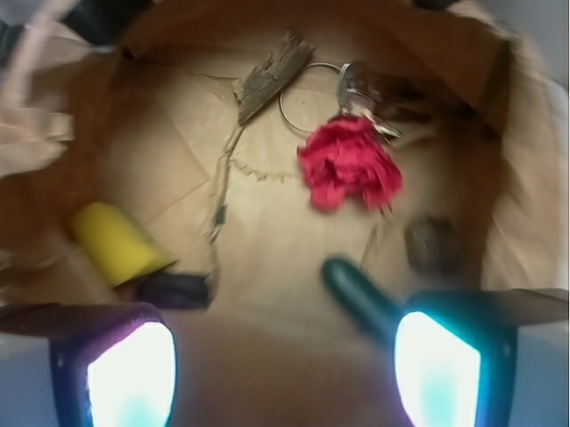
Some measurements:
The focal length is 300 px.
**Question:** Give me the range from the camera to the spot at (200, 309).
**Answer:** Roughly 7.8in from the viewpoint.

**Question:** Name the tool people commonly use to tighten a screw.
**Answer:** A screwdriver

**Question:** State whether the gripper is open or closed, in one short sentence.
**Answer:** The gripper is open.

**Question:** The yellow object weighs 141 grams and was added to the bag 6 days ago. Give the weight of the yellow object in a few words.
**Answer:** 141 grams

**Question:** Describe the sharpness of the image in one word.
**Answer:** Blurry

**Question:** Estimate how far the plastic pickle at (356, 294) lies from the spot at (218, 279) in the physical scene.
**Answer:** It comes to 3.6in.

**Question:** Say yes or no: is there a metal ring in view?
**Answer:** Yes, there is one.

